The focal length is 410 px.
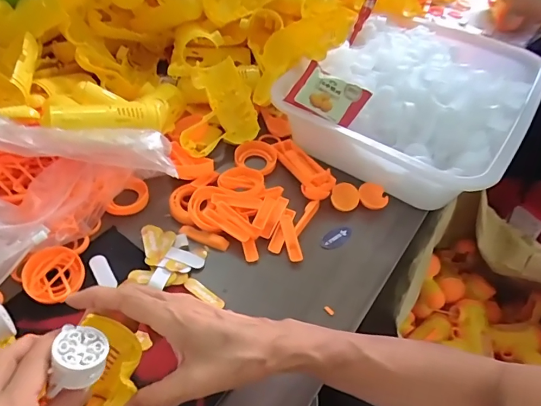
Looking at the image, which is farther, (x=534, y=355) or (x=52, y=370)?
(x=534, y=355)

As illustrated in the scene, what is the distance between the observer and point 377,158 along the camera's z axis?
486 millimetres

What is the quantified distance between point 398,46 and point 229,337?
53.2 cm

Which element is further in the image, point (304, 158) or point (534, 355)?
point (534, 355)

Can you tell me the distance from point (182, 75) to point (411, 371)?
0.486 m

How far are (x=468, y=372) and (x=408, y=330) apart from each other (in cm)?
56.6

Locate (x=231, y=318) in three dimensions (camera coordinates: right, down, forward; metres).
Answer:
(-0.029, 0.086, 0.306)

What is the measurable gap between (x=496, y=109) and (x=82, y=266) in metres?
0.545

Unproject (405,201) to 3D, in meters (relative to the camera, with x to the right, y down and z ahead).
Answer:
(0.171, -0.002, 0.538)

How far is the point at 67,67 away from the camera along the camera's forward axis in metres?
0.639

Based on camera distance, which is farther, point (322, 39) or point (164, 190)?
point (322, 39)

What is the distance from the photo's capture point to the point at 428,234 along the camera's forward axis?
0.727 meters

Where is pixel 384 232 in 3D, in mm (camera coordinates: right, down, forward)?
(139, 35, 513)

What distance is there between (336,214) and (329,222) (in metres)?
0.015

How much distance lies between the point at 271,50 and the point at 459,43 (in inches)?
13.35

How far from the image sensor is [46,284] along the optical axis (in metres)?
0.414

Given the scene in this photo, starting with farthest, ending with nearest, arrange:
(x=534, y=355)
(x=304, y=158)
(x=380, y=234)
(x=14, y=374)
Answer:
1. (x=534, y=355)
2. (x=304, y=158)
3. (x=380, y=234)
4. (x=14, y=374)

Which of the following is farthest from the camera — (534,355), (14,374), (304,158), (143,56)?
(534,355)

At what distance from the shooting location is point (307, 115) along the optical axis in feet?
1.665

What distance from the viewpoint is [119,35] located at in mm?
640

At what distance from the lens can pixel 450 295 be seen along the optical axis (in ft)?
2.905

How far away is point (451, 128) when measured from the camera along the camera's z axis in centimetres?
52.9

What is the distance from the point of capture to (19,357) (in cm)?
26.2
